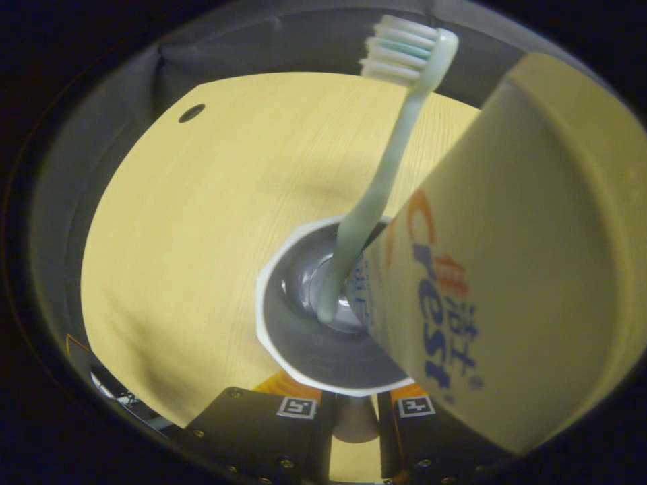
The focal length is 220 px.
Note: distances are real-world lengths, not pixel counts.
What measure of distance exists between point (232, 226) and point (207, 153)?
0.122 metres

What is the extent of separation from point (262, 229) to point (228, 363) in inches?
5.89

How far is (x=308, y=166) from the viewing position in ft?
0.640

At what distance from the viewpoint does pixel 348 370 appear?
0.258ft

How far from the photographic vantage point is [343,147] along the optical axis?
0.647 ft

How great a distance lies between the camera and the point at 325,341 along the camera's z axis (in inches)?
4.27

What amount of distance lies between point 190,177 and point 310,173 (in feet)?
0.484

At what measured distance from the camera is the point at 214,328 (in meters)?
0.170

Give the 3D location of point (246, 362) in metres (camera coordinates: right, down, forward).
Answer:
(-0.076, 0.123, 0.161)

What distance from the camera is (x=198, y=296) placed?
17.8 cm

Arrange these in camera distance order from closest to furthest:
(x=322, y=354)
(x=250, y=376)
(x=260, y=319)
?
(x=260, y=319), (x=322, y=354), (x=250, y=376)

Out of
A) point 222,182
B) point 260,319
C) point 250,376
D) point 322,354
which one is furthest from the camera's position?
point 222,182

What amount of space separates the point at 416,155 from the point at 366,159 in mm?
53

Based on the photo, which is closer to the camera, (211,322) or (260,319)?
(260,319)

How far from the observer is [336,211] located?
7.18 inches

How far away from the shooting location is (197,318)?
0.174m

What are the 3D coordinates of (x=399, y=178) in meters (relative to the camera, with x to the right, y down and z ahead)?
(0.069, -0.068, 0.184)

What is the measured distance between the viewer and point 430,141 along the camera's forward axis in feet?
0.629

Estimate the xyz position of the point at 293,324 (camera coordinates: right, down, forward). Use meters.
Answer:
(-0.016, 0.046, 0.100)

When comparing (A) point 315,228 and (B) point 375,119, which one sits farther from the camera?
(B) point 375,119

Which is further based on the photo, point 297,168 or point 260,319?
point 297,168

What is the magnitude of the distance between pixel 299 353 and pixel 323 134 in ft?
0.725

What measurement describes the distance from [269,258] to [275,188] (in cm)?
7.2
